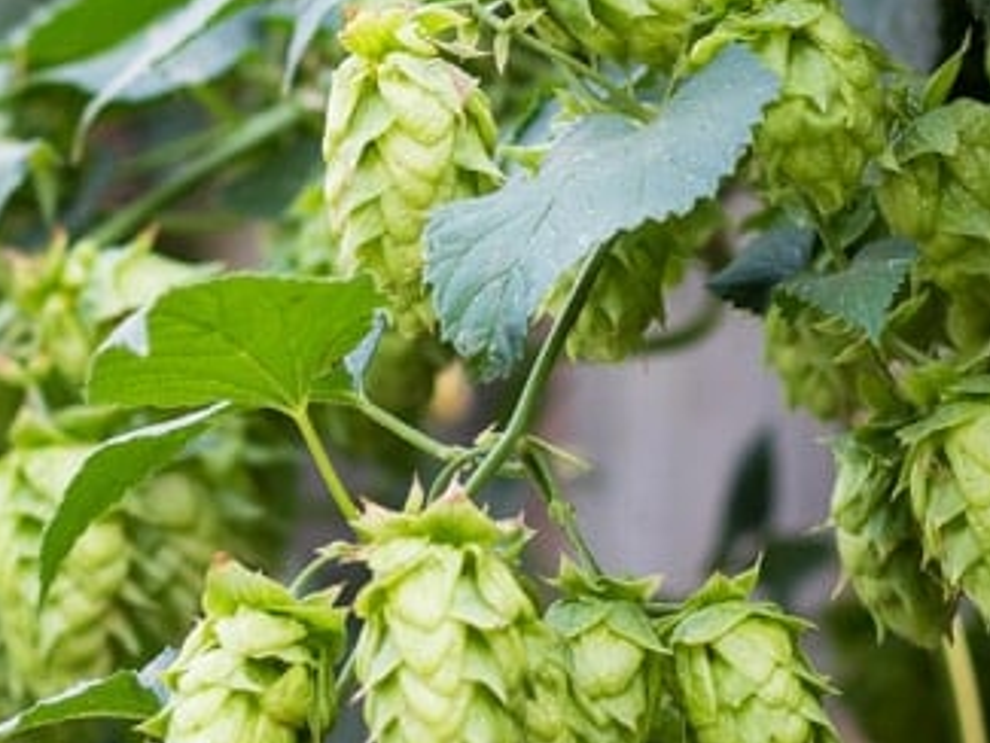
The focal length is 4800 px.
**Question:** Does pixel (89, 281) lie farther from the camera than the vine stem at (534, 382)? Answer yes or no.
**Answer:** yes

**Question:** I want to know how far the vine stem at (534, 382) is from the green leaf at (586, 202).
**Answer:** I get 3 cm.

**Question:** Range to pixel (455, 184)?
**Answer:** It's about 60 cm away.

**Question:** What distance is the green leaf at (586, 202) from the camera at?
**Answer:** 58 cm, roughly.

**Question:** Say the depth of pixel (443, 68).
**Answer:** It's roughly 60 cm from the lens.

